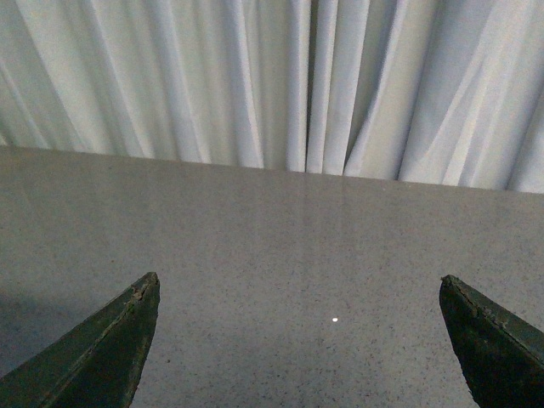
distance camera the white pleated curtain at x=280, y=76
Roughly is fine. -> 0.60 m.
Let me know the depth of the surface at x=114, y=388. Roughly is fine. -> 0.08 m.
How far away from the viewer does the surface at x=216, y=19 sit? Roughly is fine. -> 0.57 m.
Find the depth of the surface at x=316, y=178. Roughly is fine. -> 0.65 m.
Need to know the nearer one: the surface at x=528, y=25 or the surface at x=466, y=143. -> The surface at x=528, y=25.
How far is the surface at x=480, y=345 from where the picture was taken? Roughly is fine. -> 0.08 m.
